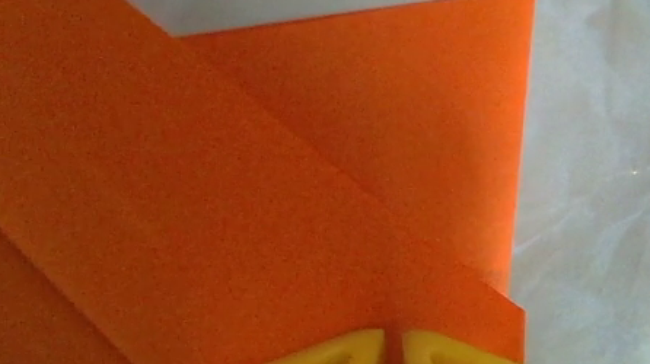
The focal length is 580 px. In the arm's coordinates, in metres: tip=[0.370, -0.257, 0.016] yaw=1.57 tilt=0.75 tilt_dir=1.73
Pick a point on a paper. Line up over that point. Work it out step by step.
Paper: pixel (222, 202)
Spot straight below the gripper: (383, 351)
Offset right in the picture ≈ -0.026 m
Offset up in the picture ≈ 0.035 m
Picture right, in the arm's axes = (cos(yaw), sin(yaw)) = (cos(1.57), sin(1.57)) = (0.001, 1.000)
Picture up, in the arm's axes = (-sin(yaw), cos(yaw)) = (-1.000, 0.001)
Move = offset right * picture right + offset up * picture up = -0.026 * (0.001, 1.000) + 0.035 * (-1.000, 0.001) = (-0.035, -0.026) m
New position = tip + move = (0.370, -0.257) + (-0.035, -0.026) = (0.335, -0.283) m
Distance to move = sqrt((-0.035)^2 + (-0.026)^2) = 0.044 m
Lined up before moving (within 0.02 m)? 0.044 >= 0.02, so no
